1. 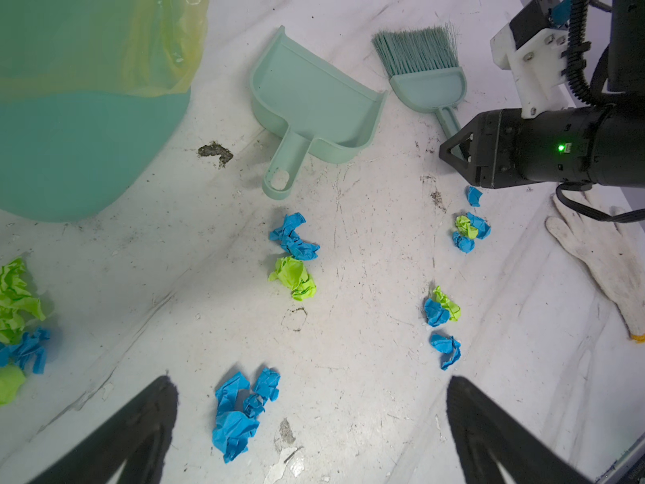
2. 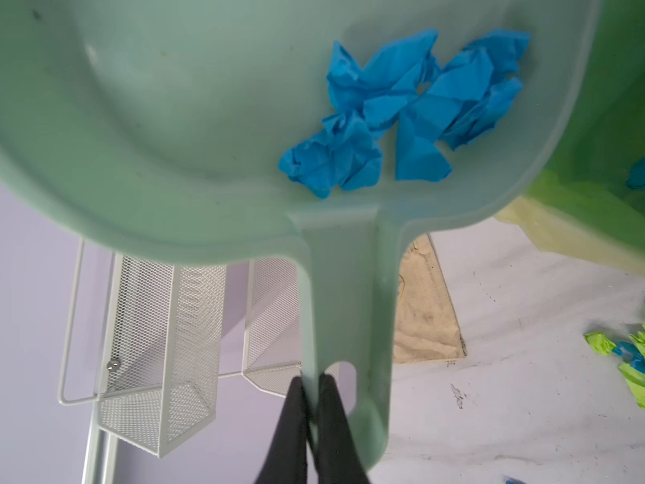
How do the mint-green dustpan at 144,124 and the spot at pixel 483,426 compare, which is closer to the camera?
The mint-green dustpan at 144,124 is in front.
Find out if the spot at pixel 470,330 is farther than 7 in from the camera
Yes
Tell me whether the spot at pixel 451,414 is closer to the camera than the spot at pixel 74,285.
No
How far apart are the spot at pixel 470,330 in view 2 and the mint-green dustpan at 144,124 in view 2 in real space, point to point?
Roughly 16.4 in.
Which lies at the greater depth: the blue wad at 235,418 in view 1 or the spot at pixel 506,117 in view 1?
It would be the spot at pixel 506,117 in view 1.
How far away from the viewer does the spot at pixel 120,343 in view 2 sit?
12.3 in from the camera.
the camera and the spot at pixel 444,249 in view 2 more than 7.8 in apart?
Yes
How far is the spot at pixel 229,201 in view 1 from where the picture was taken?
I'd say 10.2 in.
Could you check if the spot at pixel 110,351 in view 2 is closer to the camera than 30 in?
Yes
